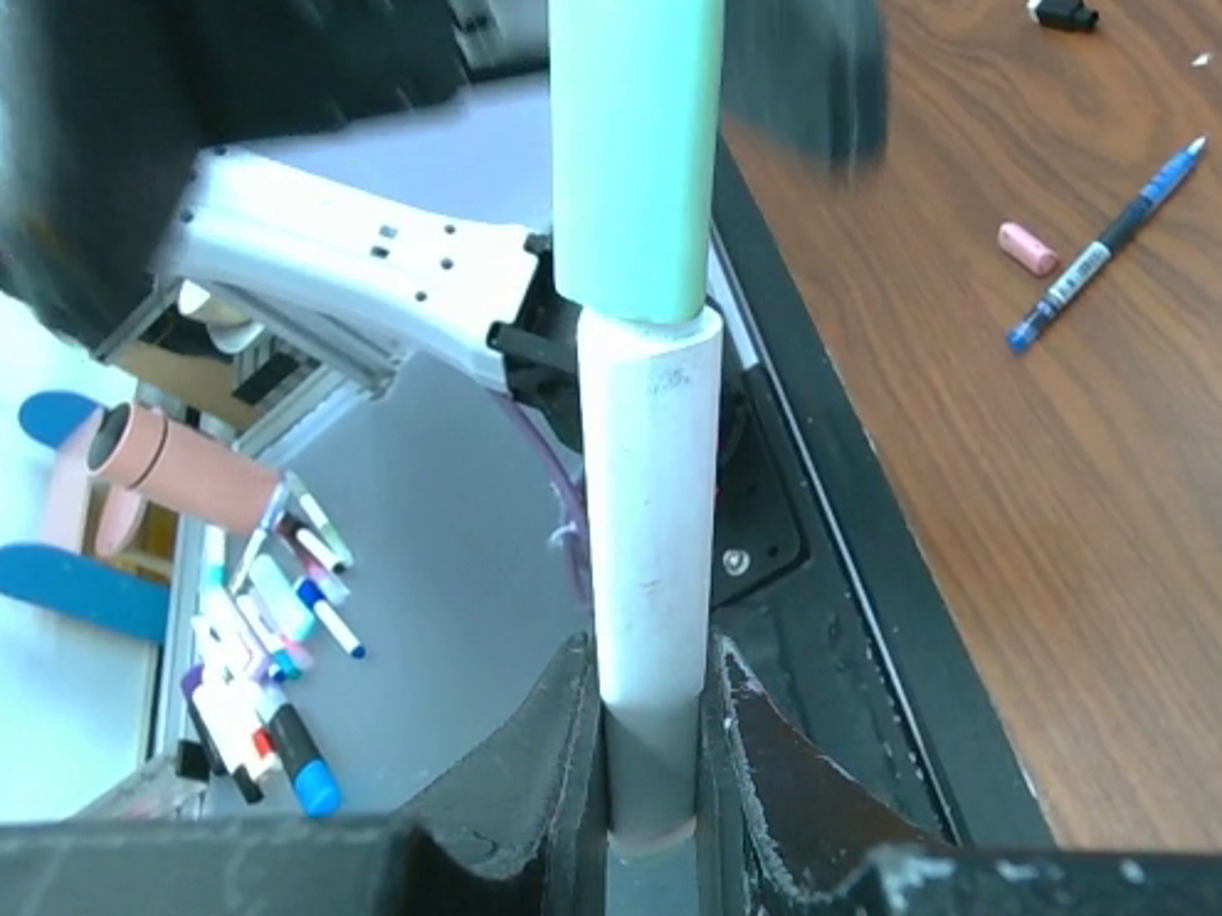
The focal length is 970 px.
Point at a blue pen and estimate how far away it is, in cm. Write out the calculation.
Pixel: (1183, 161)
Opposite edges: (1011, 347), (1204, 143)
Size in the image = √((1204 − 1011)² + (347 − 143)²) = 281 px
Physical size ≈ 12.1 cm
Depth = focal length × physical size / size in the image = 970 × 12.1 / 281 = 41.8 cm
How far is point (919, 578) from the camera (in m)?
0.43
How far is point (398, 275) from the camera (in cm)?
42.2
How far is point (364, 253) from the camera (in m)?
0.42
